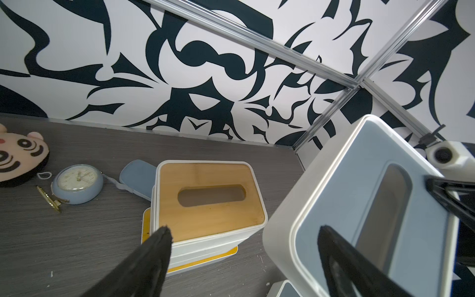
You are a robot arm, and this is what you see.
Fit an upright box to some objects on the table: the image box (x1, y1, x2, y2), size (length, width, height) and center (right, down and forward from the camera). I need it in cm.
blue alarm clock: [51, 164, 104, 204]; [8.2, 7.8, 5.4]; [-38.3, 8.8, 41.9] cm

